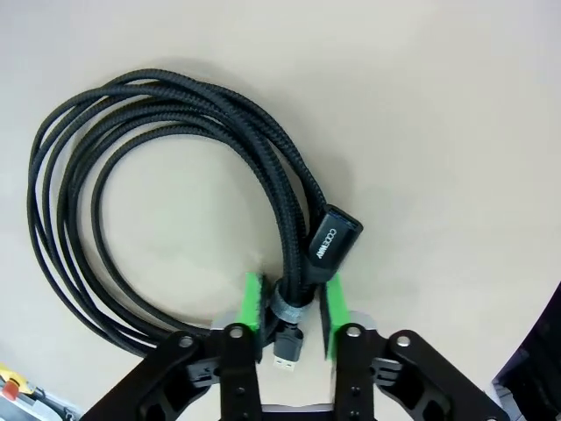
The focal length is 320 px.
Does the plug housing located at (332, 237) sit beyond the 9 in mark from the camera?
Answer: nope
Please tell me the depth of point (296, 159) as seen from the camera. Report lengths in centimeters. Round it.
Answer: The camera is 13 cm from point (296, 159).
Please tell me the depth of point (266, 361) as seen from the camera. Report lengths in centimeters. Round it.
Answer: 19 cm, roughly.
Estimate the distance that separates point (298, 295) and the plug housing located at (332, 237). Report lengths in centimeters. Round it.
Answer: ~3 cm
